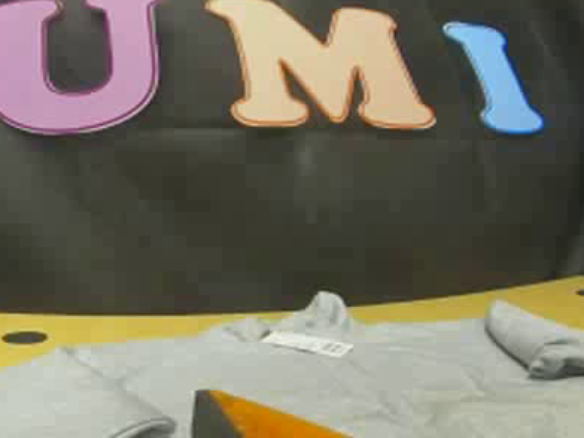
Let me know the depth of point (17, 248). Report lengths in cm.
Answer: approximately 62.3 centimeters
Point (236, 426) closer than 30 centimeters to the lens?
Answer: yes
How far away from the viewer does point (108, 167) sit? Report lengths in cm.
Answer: approximately 67.6 centimeters
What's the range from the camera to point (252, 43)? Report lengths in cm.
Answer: approximately 72.6 centimeters
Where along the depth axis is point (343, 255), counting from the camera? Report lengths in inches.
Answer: approximately 28.7 inches
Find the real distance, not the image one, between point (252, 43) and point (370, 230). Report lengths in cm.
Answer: approximately 37.4 centimeters
